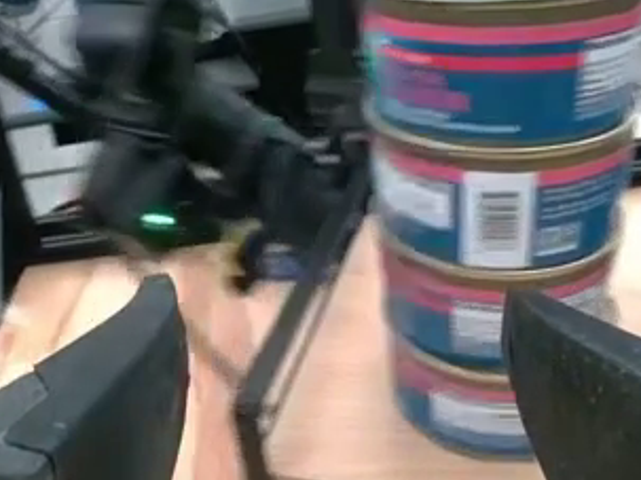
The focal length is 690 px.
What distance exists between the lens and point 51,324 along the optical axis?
1.951ft

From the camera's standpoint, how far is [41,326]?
0.593m

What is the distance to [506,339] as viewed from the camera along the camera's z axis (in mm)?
112

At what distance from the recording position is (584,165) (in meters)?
0.207

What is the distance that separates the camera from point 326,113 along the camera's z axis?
0.630m

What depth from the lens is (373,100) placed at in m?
0.225

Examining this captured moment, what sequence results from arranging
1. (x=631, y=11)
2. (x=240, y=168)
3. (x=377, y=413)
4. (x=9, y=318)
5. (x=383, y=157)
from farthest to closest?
(x=9, y=318)
(x=240, y=168)
(x=377, y=413)
(x=383, y=157)
(x=631, y=11)

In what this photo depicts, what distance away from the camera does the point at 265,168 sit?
45.1 centimetres

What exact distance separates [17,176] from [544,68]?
57.6cm

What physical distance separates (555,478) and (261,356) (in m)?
0.182

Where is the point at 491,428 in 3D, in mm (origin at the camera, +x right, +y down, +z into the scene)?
(60, 66, 249)

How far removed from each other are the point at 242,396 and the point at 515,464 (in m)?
0.101

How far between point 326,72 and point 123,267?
26.9 cm

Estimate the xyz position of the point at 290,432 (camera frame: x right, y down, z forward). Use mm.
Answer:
(-12, 76, 279)

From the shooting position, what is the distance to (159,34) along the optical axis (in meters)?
0.387

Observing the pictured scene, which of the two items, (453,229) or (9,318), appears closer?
(453,229)

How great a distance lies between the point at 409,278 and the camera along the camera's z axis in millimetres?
237

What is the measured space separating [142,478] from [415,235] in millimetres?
153

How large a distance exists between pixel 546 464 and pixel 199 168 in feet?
1.230

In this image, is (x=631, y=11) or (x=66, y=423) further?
(x=631, y=11)

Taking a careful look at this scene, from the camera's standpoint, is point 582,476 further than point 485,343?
No

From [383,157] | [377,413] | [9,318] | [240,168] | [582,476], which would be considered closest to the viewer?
[582,476]

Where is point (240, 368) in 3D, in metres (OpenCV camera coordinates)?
(-0.062, 0.097, 0.528)
